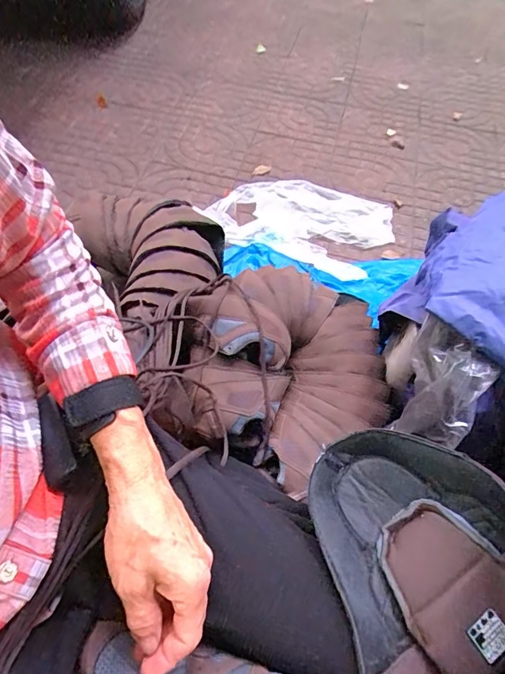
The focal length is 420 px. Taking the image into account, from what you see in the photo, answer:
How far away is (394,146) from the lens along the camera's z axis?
1.413 m

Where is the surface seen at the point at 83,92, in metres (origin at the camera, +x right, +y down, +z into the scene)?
(-0.586, -0.848, 1.455)

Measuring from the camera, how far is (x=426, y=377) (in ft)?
1.845

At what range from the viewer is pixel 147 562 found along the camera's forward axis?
26.6 cm

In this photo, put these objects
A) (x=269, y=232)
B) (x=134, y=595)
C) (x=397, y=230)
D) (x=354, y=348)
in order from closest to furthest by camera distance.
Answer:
(x=134, y=595)
(x=354, y=348)
(x=269, y=232)
(x=397, y=230)

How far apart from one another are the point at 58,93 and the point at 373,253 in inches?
46.96

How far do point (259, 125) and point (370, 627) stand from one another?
1438 mm

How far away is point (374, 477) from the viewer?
14.94 inches

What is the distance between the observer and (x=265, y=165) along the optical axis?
1.272 m

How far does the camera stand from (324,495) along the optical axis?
36.7 cm

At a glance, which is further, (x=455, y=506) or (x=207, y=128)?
(x=207, y=128)

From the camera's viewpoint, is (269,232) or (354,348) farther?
(269,232)

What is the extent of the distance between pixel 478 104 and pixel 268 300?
1.447m

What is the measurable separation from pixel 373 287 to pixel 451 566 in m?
0.751

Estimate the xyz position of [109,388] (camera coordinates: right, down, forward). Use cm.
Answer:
(-10.0, 3.6, 29.3)

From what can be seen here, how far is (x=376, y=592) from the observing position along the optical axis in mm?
329

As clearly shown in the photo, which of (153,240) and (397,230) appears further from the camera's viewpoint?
(397,230)

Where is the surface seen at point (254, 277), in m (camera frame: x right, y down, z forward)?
(0.003, -0.100, 0.703)

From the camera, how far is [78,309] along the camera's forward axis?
11.89 inches

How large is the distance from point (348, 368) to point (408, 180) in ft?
2.918

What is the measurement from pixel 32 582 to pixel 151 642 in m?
0.089

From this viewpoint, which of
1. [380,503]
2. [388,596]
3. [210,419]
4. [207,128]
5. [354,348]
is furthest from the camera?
[207,128]

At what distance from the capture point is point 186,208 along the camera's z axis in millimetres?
829
